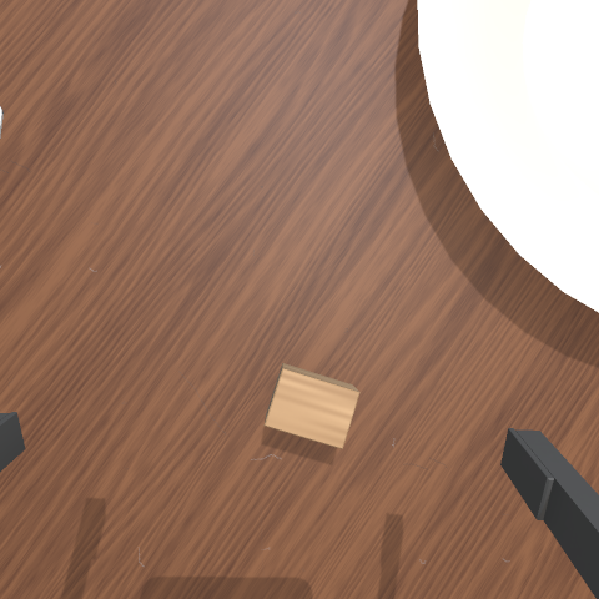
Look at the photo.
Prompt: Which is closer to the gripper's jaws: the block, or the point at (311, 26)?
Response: The block is the nearer one.

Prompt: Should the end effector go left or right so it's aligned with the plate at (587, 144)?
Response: I'd say right.

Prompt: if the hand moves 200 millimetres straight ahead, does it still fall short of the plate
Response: no

